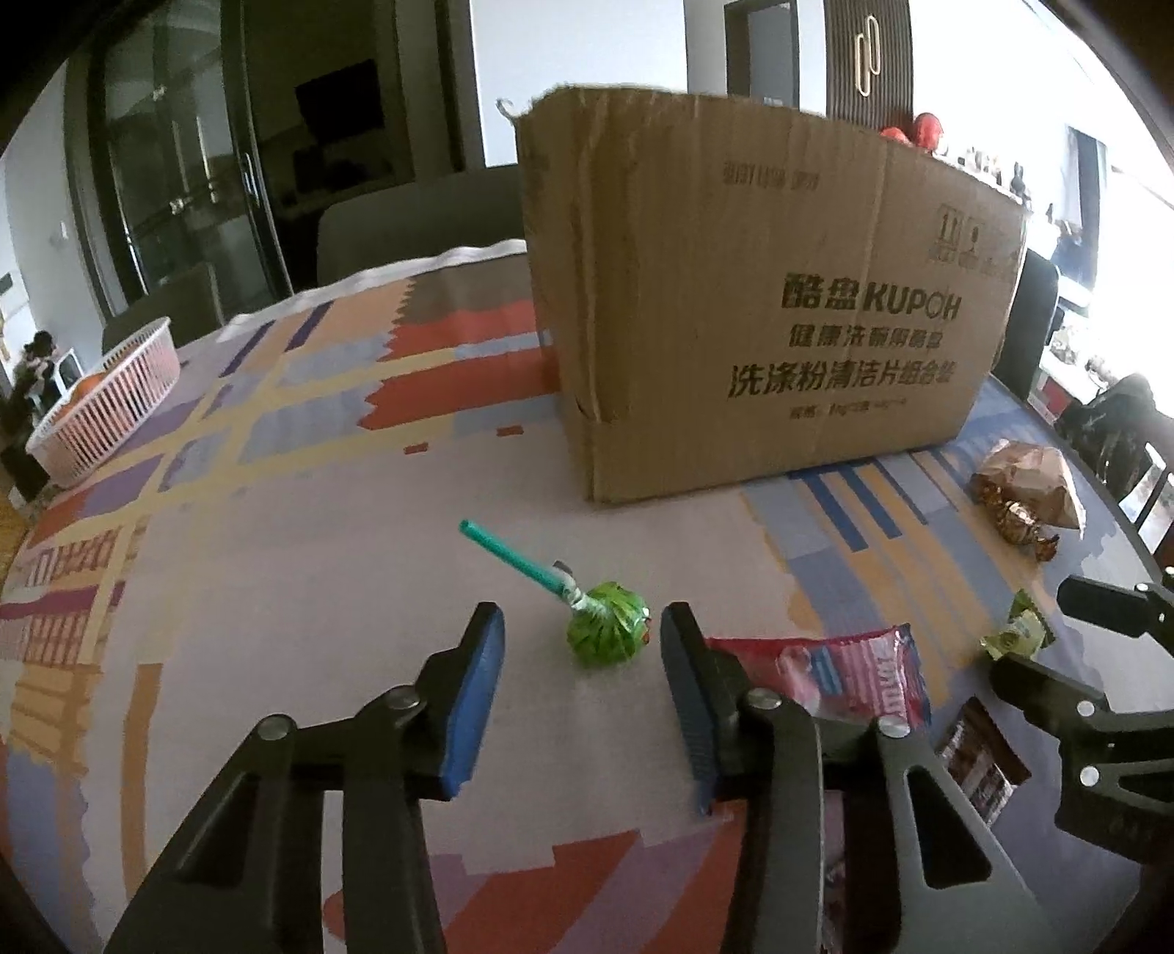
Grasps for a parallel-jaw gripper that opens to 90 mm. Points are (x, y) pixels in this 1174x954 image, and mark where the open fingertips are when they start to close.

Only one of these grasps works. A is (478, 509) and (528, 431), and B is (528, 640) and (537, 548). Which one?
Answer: B

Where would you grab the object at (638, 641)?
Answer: [[453, 579], [681, 589]]

